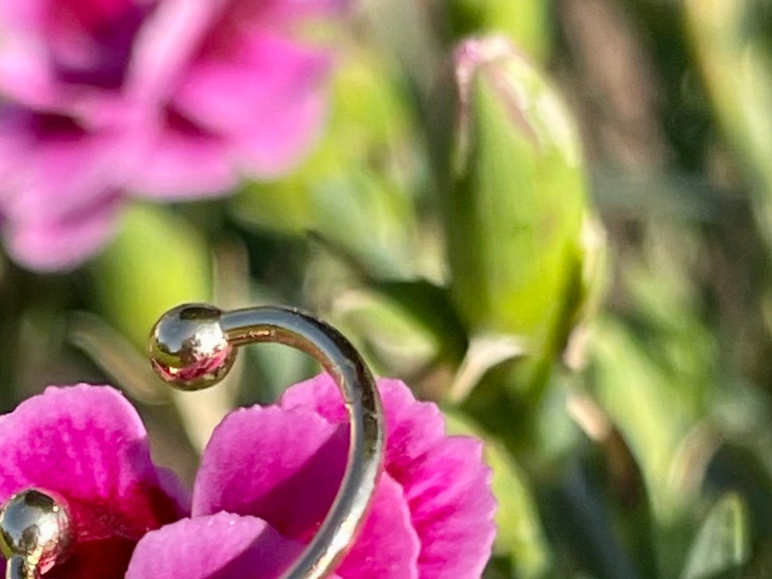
- depth from camera for the green flower bud at (514,201)
(1) 11.0 centimetres
(2) 25.0 centimetres
(3) 7.3 centimetres
(4) 16.6 centimetres
- (1) 11.0 centimetres
- Of point (112,29) and point (529,185), which lies nearer to the camera?
(1) point (112,29)
(2) point (529,185)
- (2) point (529,185)
- Along the viewing direction, how far away is the curved gold wire at (204,373)?
(1) 5.9 centimetres
(2) 9.1 centimetres
- (2) 9.1 centimetres
- Find the depth of point (85,30).
(1) 60.6 centimetres
(2) 115.1 centimetres
(3) 31.9 centimetres
(4) 16.8 centimetres
- (4) 16.8 centimetres
- Is point (265,57) less than 30 centimetres away from where the picture was taken?
(1) No
(2) Yes
- (2) Yes
